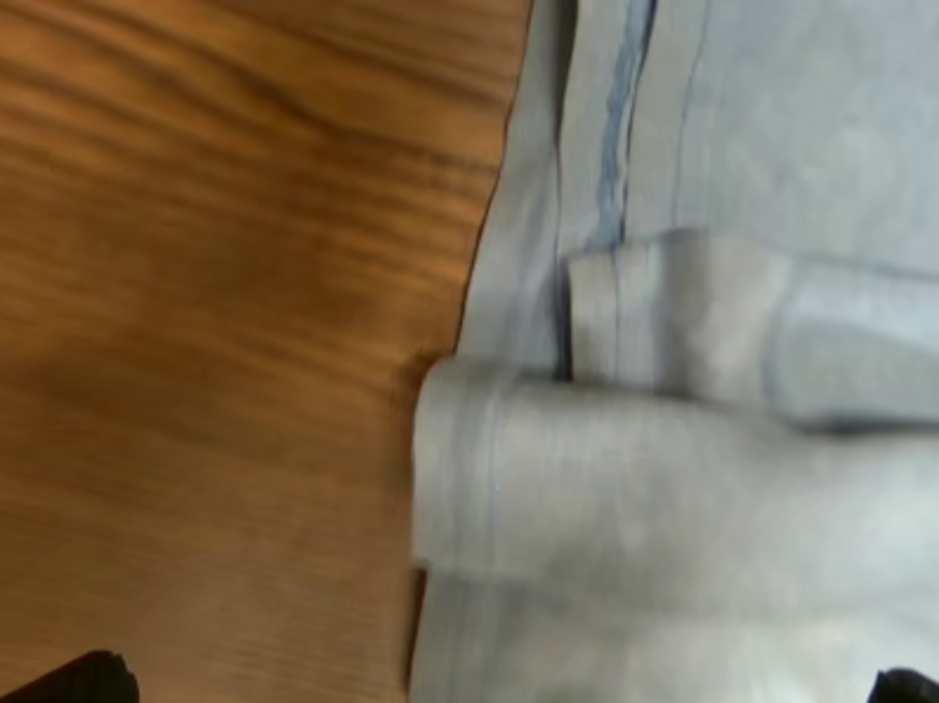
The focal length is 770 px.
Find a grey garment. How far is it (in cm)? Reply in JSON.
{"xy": [829, 343], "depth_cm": 15.7}
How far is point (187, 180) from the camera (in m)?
0.140
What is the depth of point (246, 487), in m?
0.157
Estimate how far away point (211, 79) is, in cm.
13.6
